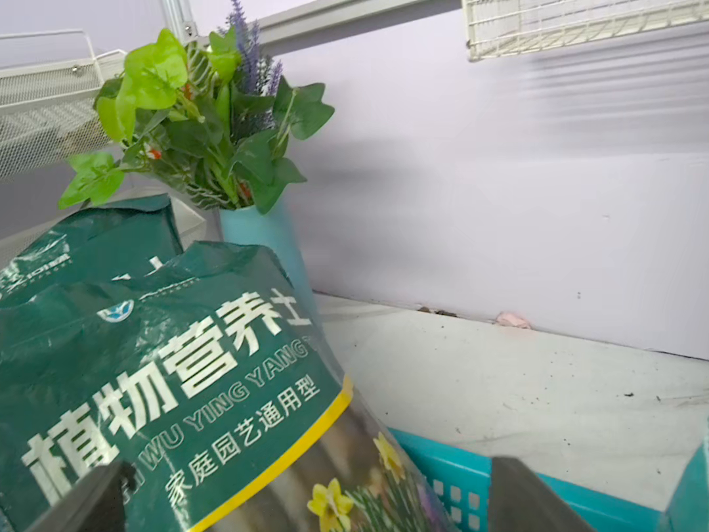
The left/right displacement of the teal basket at (459, 473) relative to the tool tip is 9.3 cm right.
From the fingertips, the distance to the bag at (117, 240) comes to 25.2 cm.
The forward distance from the fingertips along the approach axis to the teal basket at (459, 473) is 11.5 cm.
